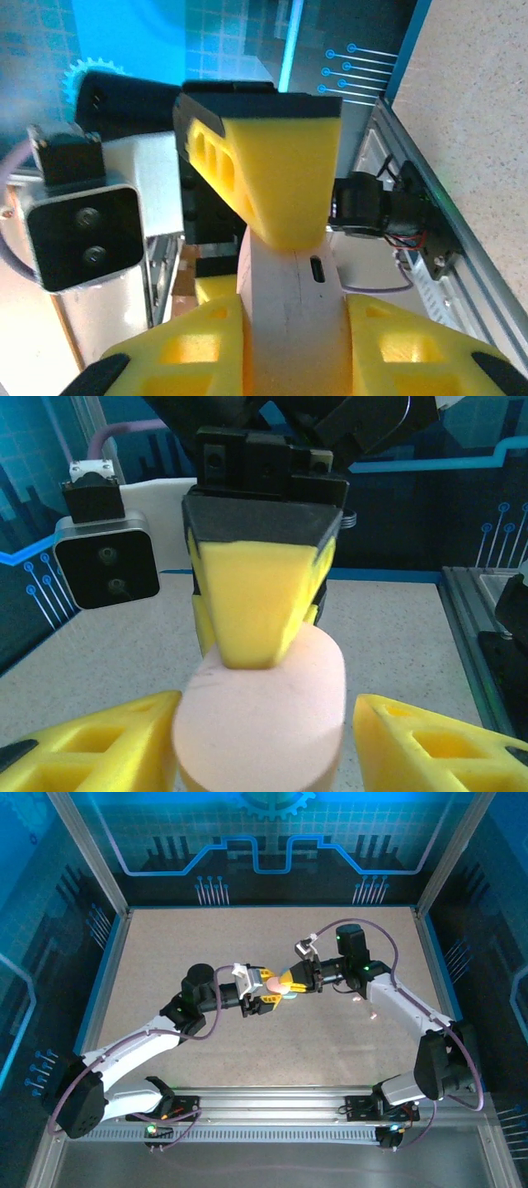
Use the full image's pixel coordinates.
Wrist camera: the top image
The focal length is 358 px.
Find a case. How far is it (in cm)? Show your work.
Location: (292, 277)
Edge pixels: (246, 313), (345, 313)
Size in pixels = 345 - 246 = 99 px
Physical size ≈ 2.3 cm
Depth = focal length · physical size / size in pixels = 358 · 2.3 / 99 = 8.3 cm
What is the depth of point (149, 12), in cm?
63.0
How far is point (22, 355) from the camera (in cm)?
368.2
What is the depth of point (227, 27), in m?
0.656
